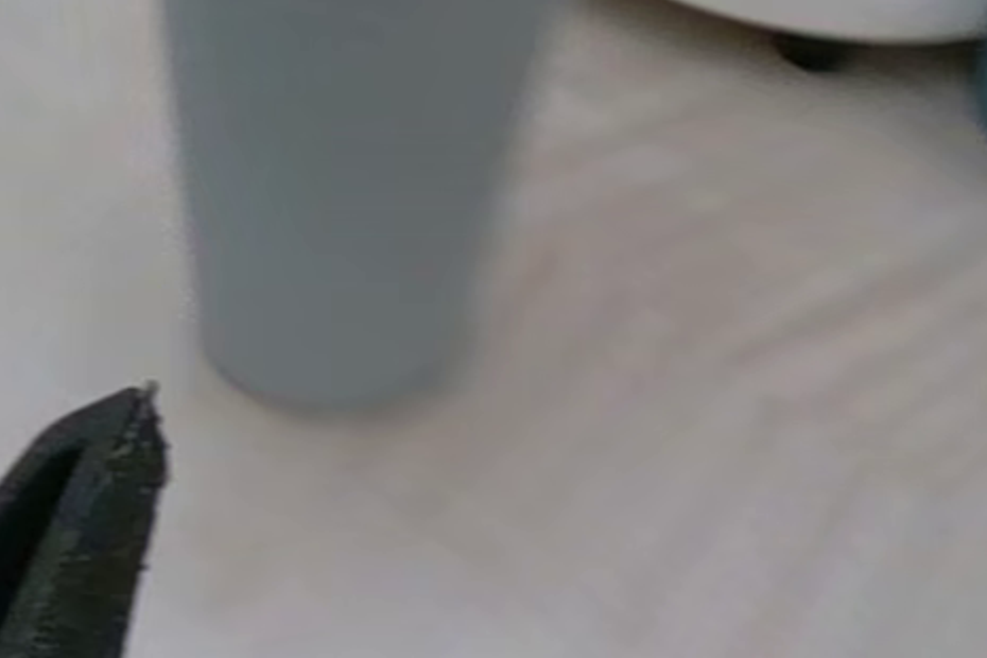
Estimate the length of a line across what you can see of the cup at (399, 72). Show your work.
Real span ~ 6.6 cm
Edges: (166, 72), (533, 72)
Span in the image = 533 - 166 = 367 px
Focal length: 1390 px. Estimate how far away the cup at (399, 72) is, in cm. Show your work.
Distance = focal length * real span / span in the image = 1390 * 6.6 / 367 = 25.0 cm
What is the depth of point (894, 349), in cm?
34.6
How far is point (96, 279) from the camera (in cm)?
32.9
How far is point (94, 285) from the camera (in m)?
0.327
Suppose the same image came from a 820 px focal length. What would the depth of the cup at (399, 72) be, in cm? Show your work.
Distance = focal length * real span / span in the image = 820 * 6.6 / 367 = 14.7 cm
